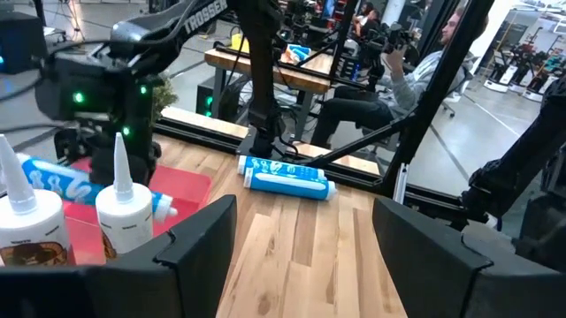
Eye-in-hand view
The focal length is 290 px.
From the wrist camera view, how far is the nozzle at x=122, y=177 from the fingertips?
22.0 cm
